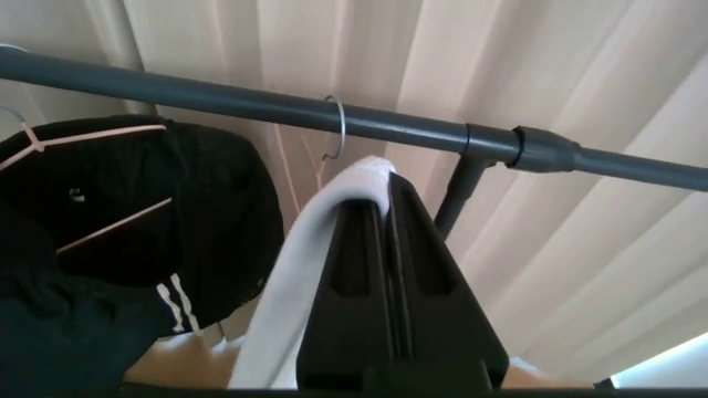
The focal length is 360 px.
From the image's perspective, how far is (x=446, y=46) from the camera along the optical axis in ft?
1.646

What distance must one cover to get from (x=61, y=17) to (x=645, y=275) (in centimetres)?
127.4

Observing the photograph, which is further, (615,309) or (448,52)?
(615,309)

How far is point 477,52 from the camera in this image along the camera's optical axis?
50.4 centimetres

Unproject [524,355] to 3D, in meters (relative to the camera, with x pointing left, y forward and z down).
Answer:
(-0.615, 1.271, 0.562)

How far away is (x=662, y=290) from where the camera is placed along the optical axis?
36.53 inches

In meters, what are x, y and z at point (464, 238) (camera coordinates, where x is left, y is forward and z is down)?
(-0.250, 0.807, 0.090)

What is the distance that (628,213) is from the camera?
2.359 ft

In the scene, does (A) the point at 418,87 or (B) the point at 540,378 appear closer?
(A) the point at 418,87

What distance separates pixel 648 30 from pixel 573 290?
0.694m

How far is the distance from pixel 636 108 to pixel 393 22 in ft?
1.314

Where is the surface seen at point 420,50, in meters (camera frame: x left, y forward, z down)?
(-0.097, 0.508, -0.210)

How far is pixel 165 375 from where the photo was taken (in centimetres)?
122.5

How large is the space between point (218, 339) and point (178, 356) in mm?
160

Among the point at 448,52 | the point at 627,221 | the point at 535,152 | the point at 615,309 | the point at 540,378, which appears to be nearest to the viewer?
the point at 535,152

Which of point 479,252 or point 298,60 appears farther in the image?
point 479,252

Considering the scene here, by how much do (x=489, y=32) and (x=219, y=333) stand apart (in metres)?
1.206

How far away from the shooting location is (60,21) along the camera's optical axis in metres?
0.492

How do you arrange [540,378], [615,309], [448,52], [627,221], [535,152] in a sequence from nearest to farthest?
[535,152] → [448,52] → [627,221] → [615,309] → [540,378]

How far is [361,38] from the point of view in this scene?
49.9 centimetres

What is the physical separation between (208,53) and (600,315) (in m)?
1.202

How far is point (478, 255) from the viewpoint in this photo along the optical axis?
0.853 m

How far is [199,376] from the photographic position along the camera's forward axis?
1239mm
